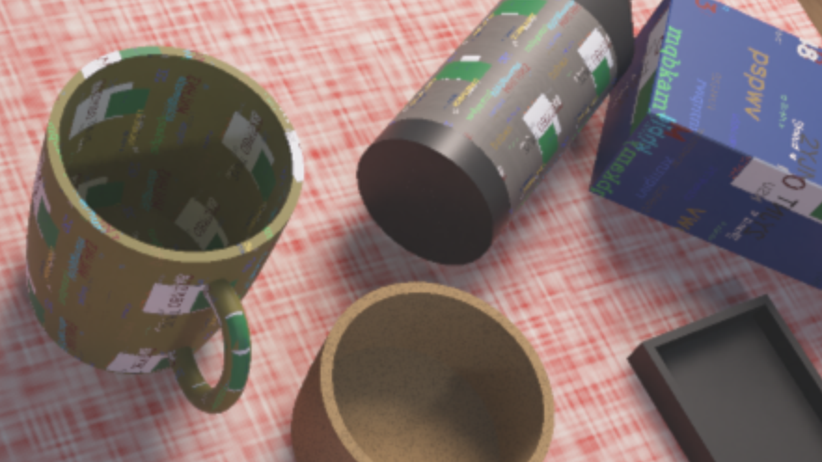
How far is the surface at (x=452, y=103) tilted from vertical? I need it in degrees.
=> 62
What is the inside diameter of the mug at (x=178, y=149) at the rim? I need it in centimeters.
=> 9
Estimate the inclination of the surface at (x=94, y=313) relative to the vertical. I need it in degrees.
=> 4
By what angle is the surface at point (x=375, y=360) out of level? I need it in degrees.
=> 0
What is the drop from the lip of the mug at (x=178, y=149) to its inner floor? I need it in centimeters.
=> 10
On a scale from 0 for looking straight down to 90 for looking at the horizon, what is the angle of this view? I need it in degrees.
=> 38
